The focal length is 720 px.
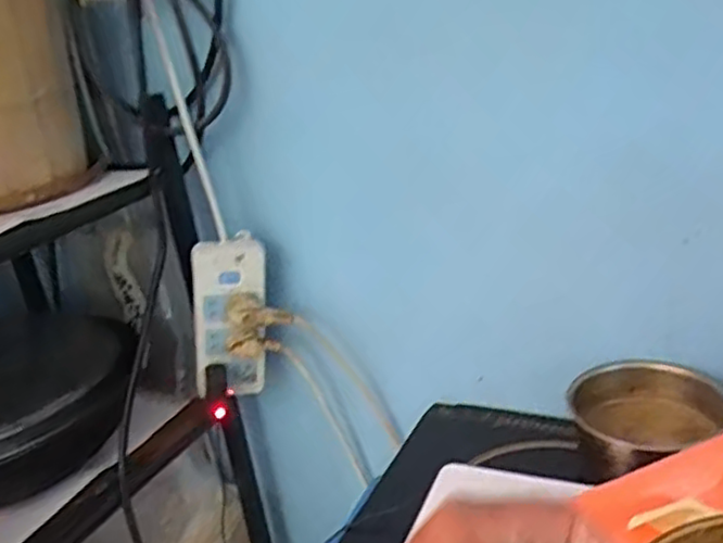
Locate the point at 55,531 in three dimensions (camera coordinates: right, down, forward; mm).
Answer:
(-291, 248, 682)

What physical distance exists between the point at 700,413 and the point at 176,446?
0.525 metres

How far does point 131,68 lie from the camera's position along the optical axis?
736mm

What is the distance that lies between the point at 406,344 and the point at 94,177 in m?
0.391

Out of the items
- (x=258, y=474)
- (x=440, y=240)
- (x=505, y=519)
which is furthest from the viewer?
(x=258, y=474)

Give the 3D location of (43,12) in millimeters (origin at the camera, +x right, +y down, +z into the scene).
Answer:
(-302, -246, 682)

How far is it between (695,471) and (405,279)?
38.6 centimetres

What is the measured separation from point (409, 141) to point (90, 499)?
0.492m

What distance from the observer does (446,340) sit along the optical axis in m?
0.845

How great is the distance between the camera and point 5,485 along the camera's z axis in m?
0.689

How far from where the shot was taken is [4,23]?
0.639m

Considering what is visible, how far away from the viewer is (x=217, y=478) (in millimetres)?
926

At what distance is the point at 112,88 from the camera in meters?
0.761

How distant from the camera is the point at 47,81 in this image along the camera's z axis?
70.7cm

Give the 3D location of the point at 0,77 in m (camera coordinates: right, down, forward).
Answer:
(-0.336, -0.180, 0.667)

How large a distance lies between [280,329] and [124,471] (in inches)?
8.60

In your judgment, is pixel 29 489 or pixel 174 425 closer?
pixel 29 489

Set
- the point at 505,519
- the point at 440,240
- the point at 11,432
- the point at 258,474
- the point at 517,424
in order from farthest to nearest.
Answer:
the point at 258,474 > the point at 440,240 > the point at 517,424 > the point at 11,432 > the point at 505,519

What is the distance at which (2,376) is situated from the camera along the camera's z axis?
29.73 inches

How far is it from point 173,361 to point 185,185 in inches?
8.44

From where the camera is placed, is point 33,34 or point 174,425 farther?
point 174,425

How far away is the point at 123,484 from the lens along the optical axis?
28.43 inches
